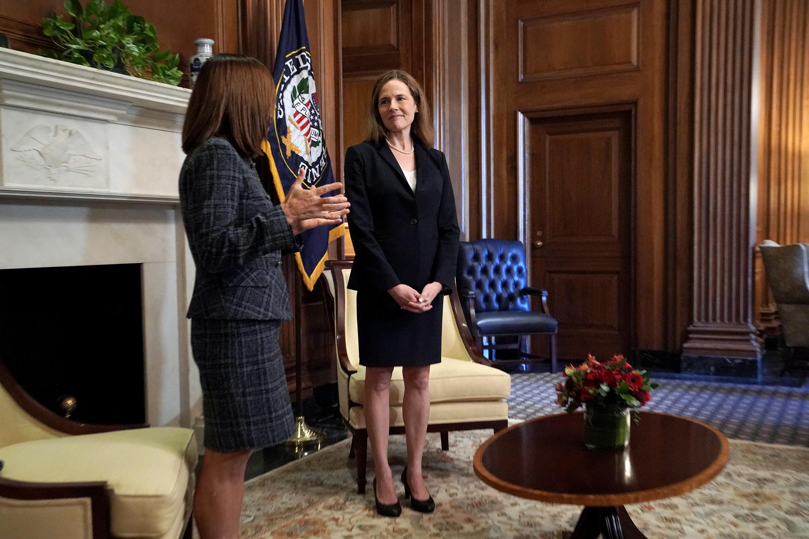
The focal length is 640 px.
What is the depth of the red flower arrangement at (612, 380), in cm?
183.2
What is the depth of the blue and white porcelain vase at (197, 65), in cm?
281.8
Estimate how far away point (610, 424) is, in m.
1.833
